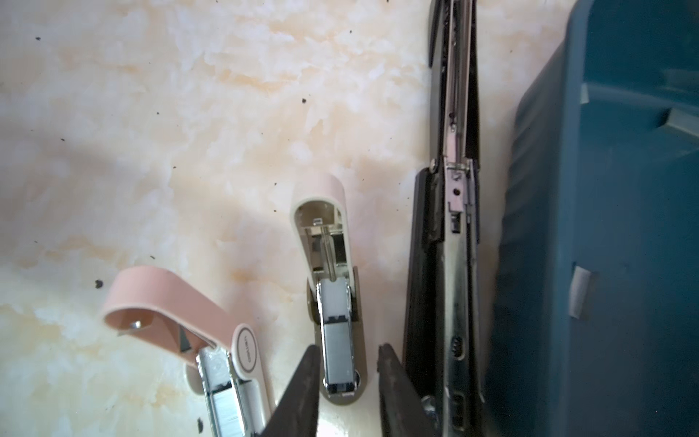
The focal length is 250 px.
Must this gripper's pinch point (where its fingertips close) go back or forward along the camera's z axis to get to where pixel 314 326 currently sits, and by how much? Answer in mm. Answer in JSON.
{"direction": "forward", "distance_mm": 39}

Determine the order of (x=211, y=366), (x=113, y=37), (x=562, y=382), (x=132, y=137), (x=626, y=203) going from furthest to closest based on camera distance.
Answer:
(x=113, y=37)
(x=132, y=137)
(x=626, y=203)
(x=211, y=366)
(x=562, y=382)

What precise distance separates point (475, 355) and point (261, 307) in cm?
11.6

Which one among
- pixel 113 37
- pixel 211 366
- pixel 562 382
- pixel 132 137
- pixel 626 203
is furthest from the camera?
pixel 113 37

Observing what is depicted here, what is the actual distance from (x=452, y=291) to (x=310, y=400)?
3.12 inches

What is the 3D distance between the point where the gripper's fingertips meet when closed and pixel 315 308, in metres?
0.036

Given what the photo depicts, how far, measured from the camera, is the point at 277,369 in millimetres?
139

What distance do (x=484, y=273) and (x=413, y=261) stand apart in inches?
1.69

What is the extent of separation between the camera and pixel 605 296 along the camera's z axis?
13.5 cm

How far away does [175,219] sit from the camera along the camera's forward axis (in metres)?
0.162

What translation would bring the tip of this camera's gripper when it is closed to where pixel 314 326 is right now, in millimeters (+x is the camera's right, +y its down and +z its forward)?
(-19, 9, 49)

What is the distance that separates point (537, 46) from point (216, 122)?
0.238 m

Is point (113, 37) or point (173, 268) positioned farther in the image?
point (113, 37)

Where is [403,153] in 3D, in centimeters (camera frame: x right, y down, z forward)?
(3.8, -4.1, 16.5)

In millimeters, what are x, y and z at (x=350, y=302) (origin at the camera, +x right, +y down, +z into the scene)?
(1, 40, 124)

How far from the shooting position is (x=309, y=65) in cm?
18.4

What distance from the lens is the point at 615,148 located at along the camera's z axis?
15.3cm

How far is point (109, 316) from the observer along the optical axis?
82mm

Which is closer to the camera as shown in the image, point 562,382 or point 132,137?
point 562,382

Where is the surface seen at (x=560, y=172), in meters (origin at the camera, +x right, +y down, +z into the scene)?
(0.080, -0.016, 0.092)

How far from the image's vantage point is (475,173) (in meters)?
0.130

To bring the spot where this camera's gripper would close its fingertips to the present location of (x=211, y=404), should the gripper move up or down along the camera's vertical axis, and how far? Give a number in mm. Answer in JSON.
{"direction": "down", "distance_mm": 35}

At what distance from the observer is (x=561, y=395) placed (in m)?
0.074

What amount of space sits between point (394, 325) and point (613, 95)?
20.0 cm

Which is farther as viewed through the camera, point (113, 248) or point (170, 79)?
point (170, 79)

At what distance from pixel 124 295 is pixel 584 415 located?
0.212 metres

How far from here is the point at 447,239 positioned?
0.124m
